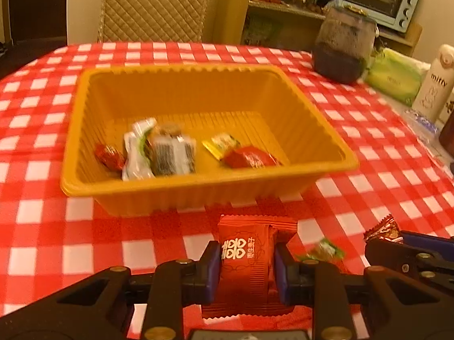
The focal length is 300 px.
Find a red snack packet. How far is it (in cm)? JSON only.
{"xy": [253, 237], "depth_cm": 14.0}
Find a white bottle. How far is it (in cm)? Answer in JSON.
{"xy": [438, 84], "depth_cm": 52.1}
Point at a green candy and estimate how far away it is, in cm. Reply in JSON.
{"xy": [323, 249], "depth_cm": 26.8}
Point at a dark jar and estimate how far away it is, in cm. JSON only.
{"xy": [344, 49], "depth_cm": 57.4}
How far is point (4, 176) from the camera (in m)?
0.253
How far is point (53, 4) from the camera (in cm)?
210.6
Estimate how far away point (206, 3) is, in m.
1.065
